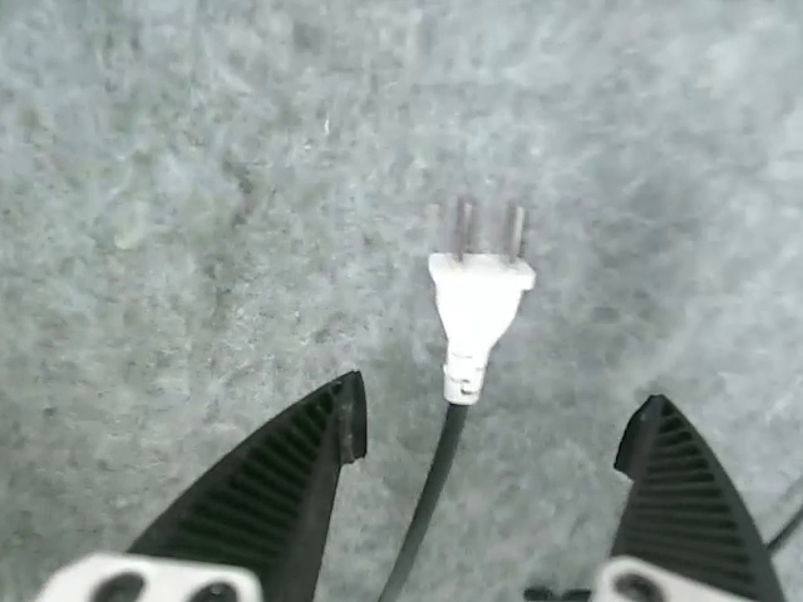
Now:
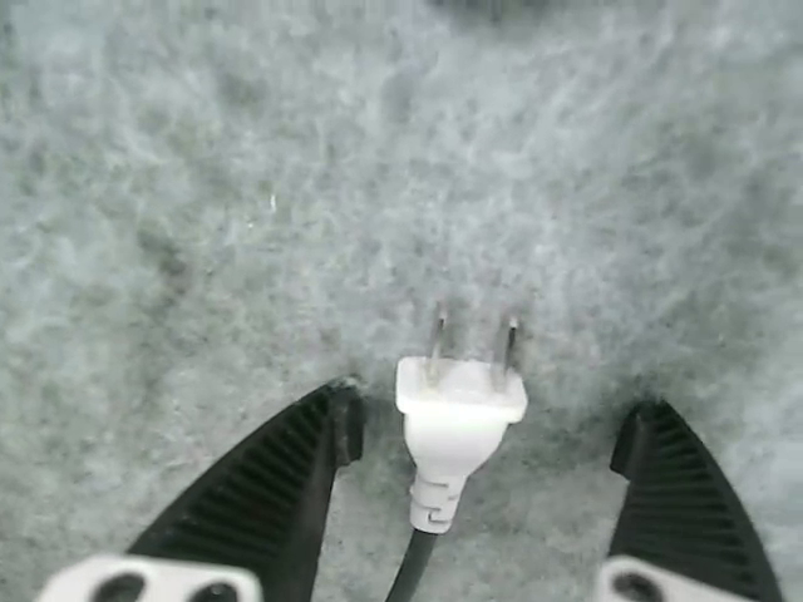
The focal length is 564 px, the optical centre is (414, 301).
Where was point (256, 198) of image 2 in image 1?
[313, 124]
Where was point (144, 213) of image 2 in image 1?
[223, 141]
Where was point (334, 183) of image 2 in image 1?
[375, 108]
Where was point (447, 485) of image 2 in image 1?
[474, 358]
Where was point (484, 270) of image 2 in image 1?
[492, 172]
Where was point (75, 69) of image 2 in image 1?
[172, 22]
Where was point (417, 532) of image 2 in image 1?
[451, 406]
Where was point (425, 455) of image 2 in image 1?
[455, 329]
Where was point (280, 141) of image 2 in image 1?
[333, 74]
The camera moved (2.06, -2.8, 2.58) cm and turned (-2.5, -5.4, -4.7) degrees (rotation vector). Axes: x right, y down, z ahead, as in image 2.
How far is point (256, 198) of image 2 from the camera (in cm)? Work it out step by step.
Match in image 1: (313, 124)
Lens distortion: small
With the camera's turn undone = (313, 124) rotated by (2.5, 5.4, 4.7) degrees = (382, 93)
Shift in x = 382 - 256 = 126 px
Pixels from centre = 382 - 414 = -32 px
Depth = (focal length × move right - pixels from centre × move ahead) / shift = (564 × 2.06 - (-32) × 2.58) / 126 = (1161.84 - (-82.56)) / 126 = 1244.4 / 126 = 9.9 cm
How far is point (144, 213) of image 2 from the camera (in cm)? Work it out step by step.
Match in image 1: (223, 141)
Lens distortion: small
With the camera's turn undone = (223, 141) rotated by (2.5, 5.4, 4.7) degrees = (293, 106)
Shift in x = 293 - 144 = 149 px
Pixels from centre = 293 - 414 = -121 px
Depth = (focal length × move right - pixels from centre × move ahead) / shift = (564 × 2.06 - (-121) × 2.58) / 149 = (1161.84 - (-312.18)) / 149 = 1474.02 / 149 = 9.9 cm
